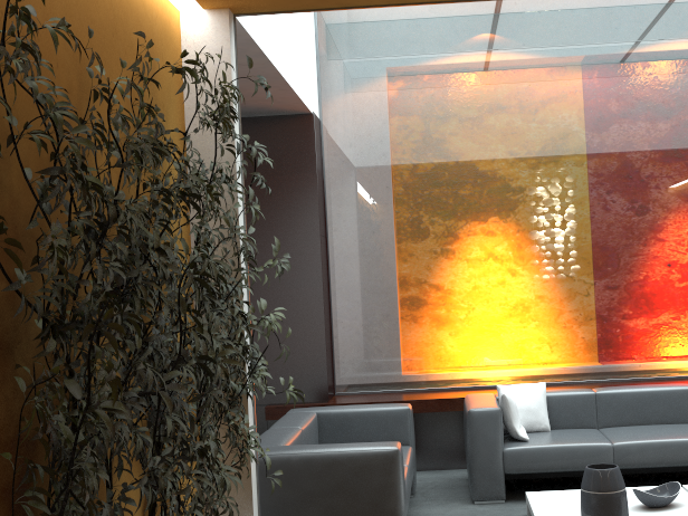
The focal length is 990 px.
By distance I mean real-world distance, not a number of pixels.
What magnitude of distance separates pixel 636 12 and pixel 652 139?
3.64ft

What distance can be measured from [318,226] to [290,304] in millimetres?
687

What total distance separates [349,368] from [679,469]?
2897 millimetres

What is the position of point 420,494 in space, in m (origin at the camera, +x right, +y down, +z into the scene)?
(0.56, 1.73, 7.24)

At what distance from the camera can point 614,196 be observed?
846 centimetres

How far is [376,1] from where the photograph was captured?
16.6 ft

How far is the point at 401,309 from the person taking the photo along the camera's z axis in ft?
28.3

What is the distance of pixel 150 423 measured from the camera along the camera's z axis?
10.2 feet

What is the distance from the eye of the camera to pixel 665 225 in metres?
8.41

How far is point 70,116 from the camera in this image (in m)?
2.78

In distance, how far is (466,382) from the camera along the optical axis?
8.55 metres

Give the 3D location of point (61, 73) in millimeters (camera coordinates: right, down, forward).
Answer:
(-964, -634, 3471)

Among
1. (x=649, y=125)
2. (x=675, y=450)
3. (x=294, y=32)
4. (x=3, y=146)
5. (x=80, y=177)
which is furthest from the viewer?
(x=649, y=125)

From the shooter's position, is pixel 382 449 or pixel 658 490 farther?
pixel 658 490

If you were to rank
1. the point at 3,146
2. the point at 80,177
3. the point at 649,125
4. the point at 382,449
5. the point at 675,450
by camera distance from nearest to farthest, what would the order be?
the point at 80,177
the point at 3,146
the point at 382,449
the point at 675,450
the point at 649,125

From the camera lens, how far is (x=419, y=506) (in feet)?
22.5

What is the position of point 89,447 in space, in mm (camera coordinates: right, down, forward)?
(-613, 458, 2442)

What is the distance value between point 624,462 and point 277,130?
3.84 metres

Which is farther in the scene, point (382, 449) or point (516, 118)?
point (516, 118)

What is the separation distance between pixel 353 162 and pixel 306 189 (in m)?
0.66

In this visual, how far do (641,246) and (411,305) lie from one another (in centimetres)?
206

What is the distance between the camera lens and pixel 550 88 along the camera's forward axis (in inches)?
336
